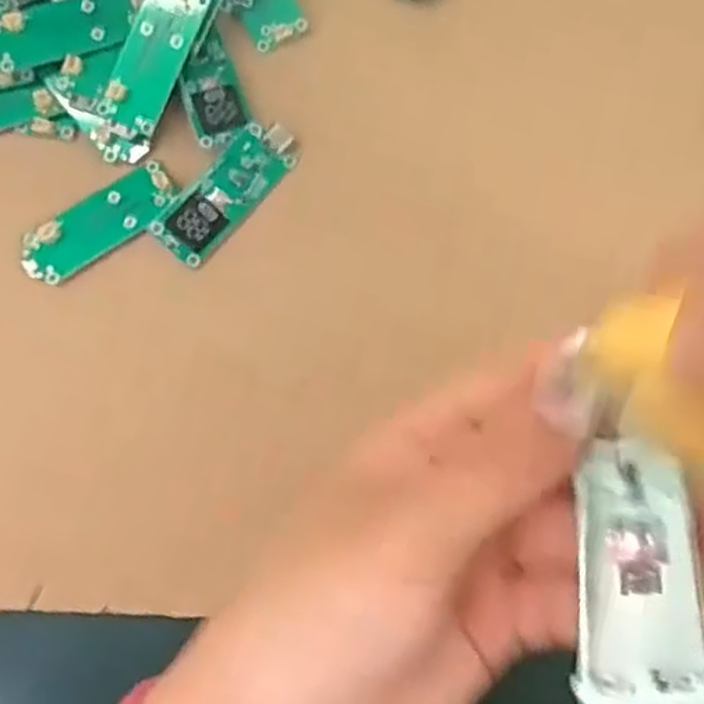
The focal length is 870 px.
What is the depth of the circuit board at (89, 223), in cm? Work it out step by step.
Edge pixels: (23, 270), (171, 179)
Actual span ≈ 5.5 cm
Span in pixels = √((171 - 23)² + (270 - 179)²) = 174 px
Distance from the camera = focal length · actual span / span in pixels = 870 · 5.5 / 174 = 27.5 cm
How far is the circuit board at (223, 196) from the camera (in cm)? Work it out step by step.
Edge pixels: (283, 131), (171, 252)
Actual span ≈ 5.2 cm
Span in pixels = √((283 - 171)² + (252 - 131)²) = 165 px
Distance from the camera = focal length · actual span / span in pixels = 870 · 5.2 / 165 = 27.4 cm
